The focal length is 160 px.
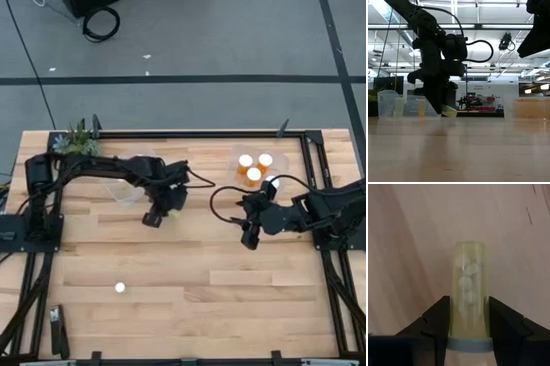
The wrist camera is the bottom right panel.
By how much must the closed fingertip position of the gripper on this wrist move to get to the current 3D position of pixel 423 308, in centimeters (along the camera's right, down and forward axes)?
(-3.5, 0.6, 1.9)

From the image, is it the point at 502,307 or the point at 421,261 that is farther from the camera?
the point at 421,261

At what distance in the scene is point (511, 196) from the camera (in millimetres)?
130

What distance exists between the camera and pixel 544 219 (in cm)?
13.3

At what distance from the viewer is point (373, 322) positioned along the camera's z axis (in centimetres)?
12.6

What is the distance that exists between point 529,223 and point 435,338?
117 millimetres

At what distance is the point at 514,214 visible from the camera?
130 millimetres

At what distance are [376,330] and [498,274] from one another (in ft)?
0.347

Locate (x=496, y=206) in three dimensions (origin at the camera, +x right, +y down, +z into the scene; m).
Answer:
(0.029, -0.054, 0.129)

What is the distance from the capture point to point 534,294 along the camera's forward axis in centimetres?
13.5

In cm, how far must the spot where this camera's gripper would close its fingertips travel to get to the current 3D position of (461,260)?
3.1

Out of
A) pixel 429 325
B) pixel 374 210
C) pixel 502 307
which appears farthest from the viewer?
pixel 374 210

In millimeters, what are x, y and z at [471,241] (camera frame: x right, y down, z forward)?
(10, -26, 128)

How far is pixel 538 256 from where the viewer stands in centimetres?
13.4

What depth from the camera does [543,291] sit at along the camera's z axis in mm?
136

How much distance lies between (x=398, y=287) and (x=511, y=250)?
0.094 m

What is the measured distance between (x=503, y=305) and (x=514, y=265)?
0.178 feet

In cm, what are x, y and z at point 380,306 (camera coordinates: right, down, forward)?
(-6.1, 2.4, 12.5)

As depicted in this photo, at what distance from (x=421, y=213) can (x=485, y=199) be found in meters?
0.051

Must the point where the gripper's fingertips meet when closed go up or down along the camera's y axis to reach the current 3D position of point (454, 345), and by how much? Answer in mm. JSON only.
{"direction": "down", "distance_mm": 18}

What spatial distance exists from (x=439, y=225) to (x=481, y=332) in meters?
0.084

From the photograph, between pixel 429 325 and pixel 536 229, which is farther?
pixel 536 229

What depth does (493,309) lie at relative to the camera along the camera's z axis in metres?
0.087

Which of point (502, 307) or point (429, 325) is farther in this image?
point (502, 307)

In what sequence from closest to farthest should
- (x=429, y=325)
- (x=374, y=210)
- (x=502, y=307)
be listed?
(x=429, y=325) → (x=502, y=307) → (x=374, y=210)

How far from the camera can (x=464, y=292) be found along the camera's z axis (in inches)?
3.75

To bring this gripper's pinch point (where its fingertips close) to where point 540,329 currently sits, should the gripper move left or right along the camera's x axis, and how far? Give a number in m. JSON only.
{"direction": "right", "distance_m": 0.025}
